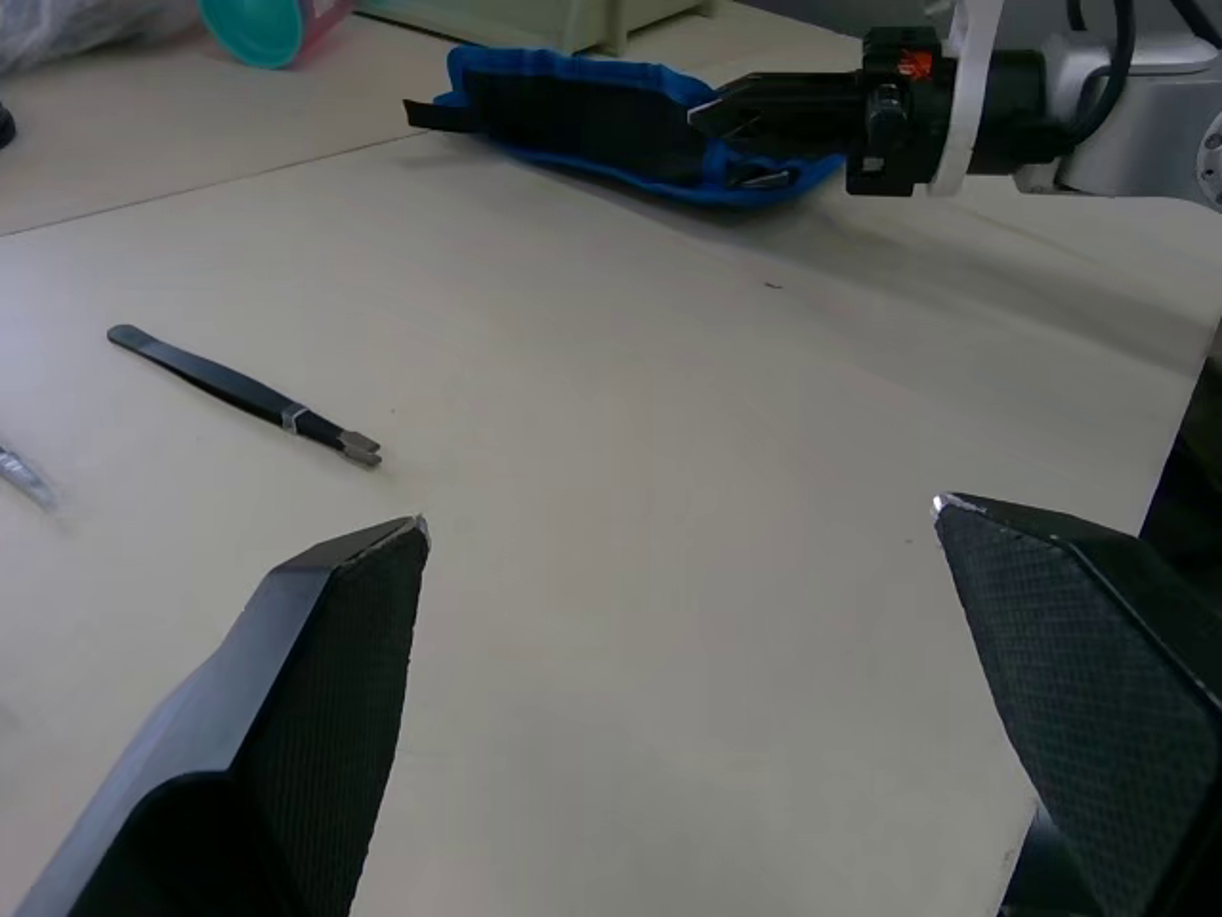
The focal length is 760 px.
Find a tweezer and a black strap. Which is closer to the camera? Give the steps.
Tweezer: pixel (218, 381), depth ≈ 23.7 cm
Black strap: pixel (426, 115), depth ≈ 40.1 cm
Depths: 23.7 < 40.1
Closer: tweezer
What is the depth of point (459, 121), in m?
0.403
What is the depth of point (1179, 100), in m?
0.279
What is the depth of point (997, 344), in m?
0.316
